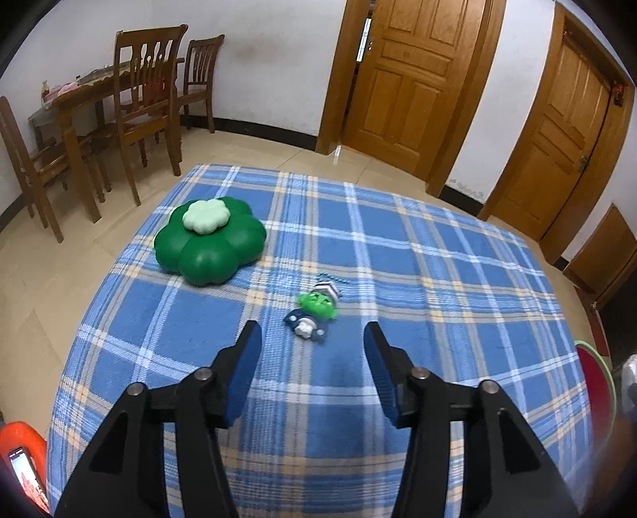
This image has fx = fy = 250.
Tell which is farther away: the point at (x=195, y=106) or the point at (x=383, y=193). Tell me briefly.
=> It would be the point at (x=195, y=106).
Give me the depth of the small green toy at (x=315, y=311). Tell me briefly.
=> The camera is 16.1 centimeters from the small green toy at (x=315, y=311).
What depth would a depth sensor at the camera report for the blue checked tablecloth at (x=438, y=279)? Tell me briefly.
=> Depth: 22.1 centimeters.
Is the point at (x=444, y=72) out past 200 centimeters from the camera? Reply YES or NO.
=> NO
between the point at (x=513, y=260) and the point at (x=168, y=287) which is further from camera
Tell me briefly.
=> My answer is the point at (x=513, y=260).
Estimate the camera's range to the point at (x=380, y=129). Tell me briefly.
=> Somewhere near 168.9 centimeters.
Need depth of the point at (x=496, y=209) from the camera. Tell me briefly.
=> The point at (x=496, y=209) sits about 161.7 centimeters away.
